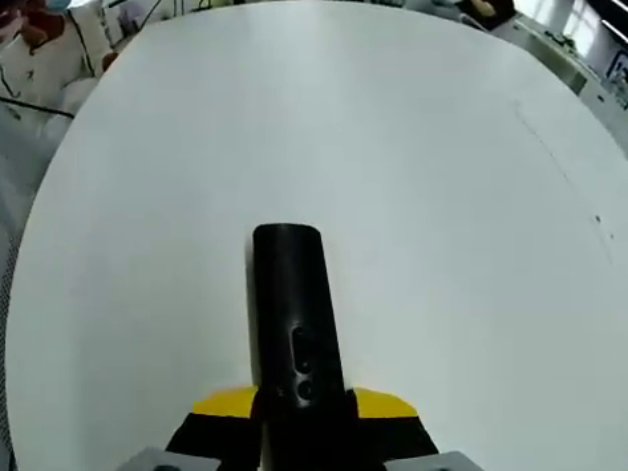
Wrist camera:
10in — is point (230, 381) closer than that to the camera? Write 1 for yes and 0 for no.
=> 1
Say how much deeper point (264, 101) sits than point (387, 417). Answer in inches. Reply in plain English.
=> by 6.3in
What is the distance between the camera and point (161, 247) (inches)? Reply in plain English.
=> Roughly 6.3in from the viewpoint.
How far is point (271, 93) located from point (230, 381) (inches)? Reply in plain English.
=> 9.7in
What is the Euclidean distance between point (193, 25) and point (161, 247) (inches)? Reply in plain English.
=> The distance is about 19.4in.
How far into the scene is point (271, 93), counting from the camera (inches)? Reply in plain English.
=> 9.7in.
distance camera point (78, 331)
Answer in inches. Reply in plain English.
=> I'd estimate 4.9in.
